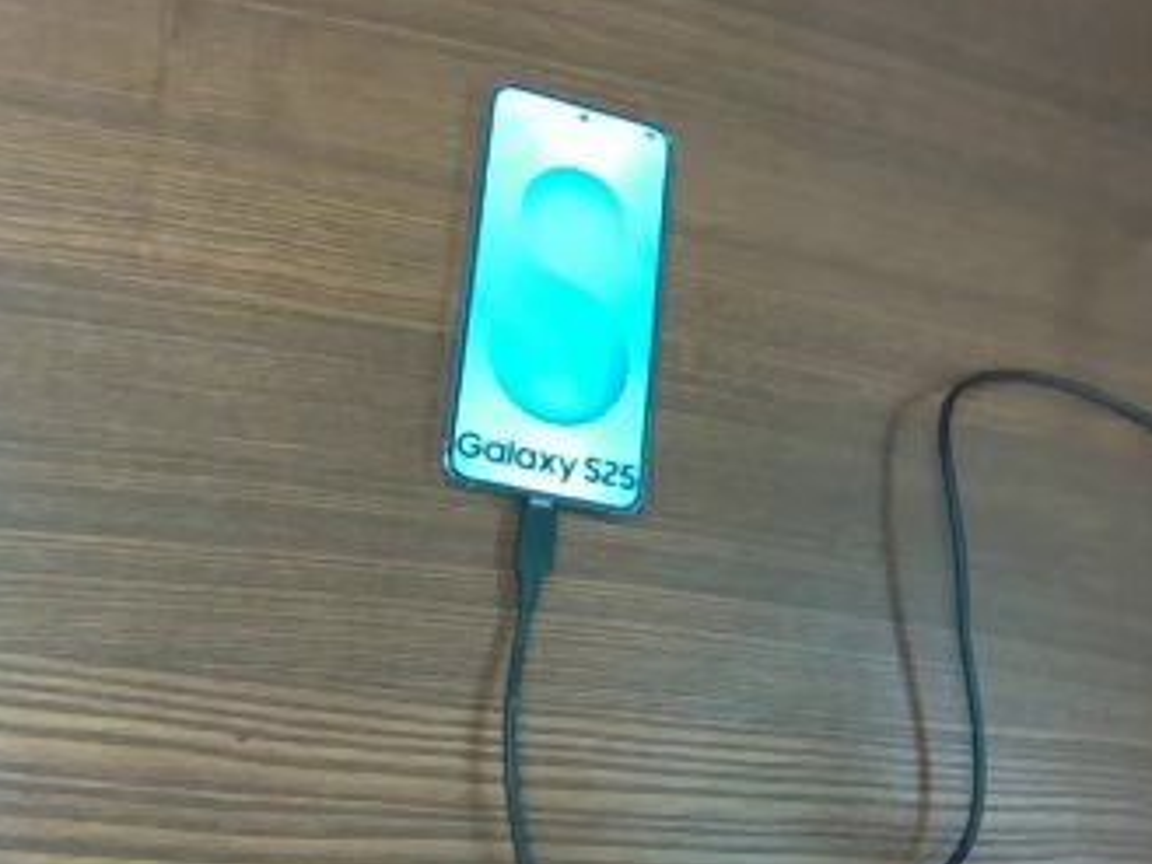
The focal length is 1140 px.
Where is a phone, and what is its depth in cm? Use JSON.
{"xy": [572, 194], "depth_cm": 39.6}
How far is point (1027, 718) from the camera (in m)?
0.430
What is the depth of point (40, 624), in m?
0.330
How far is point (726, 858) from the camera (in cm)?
38.4
